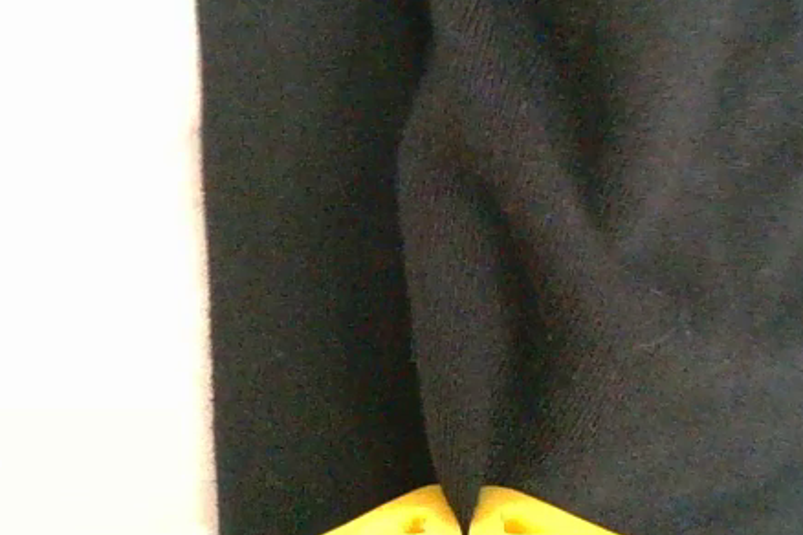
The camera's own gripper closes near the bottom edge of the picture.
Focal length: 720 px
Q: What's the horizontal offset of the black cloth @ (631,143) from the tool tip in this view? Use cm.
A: right 2.4
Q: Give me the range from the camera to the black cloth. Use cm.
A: 10.6
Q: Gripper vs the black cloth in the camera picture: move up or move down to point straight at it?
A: up
